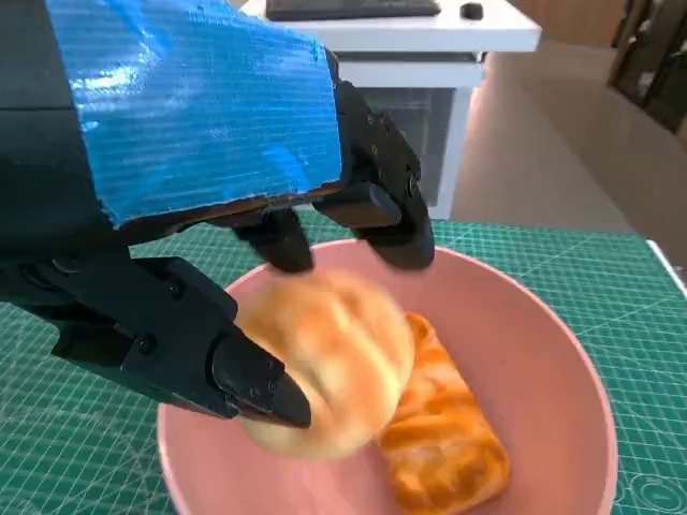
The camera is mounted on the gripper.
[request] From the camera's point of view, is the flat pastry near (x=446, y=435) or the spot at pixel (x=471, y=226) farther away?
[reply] spot at pixel (x=471, y=226)
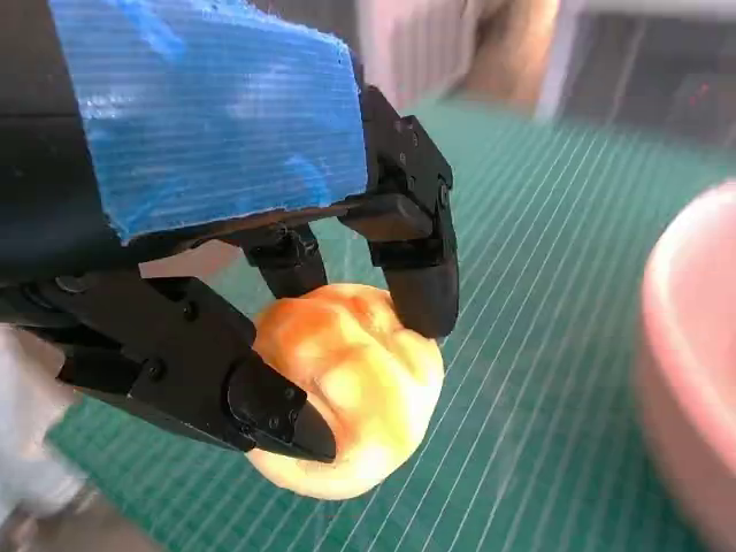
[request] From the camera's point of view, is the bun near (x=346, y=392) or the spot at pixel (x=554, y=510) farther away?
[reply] spot at pixel (x=554, y=510)
